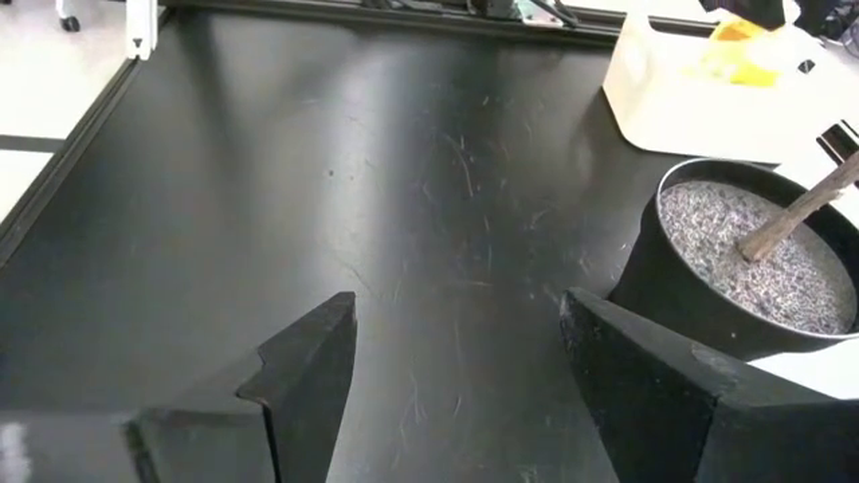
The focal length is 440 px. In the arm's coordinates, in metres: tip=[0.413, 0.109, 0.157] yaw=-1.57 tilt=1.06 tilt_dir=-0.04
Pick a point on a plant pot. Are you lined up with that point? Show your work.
Plant pot: at (752, 269)
Going straight down, the gripper lands at: (422, 469)
Offset right in the image ≈ 0.172 m
Offset up in the image ≈ 0.084 m
Image right, in the arm's axes = (cos(yaw), sin(yaw)) = (cos(-1.57), sin(-1.57)) = (0.001, -1.000)
Image up, in the arm's axes = (-sin(yaw), cos(yaw)) = (1.000, 0.001)
Move = offset right × image right + offset up × image up = 0.172 × (0.001, -1.000) + 0.084 × (1.000, 0.001) = (0.084, -0.172) m
Goal = tip + move = (0.413, 0.109) + (0.084, -0.172) = (0.497, -0.063) m
Distance to move = √(0.084² + (-0.172)²) = 0.191 m
Lined up (within 0.02 m)? 0.191 ≥ 0.02, so no
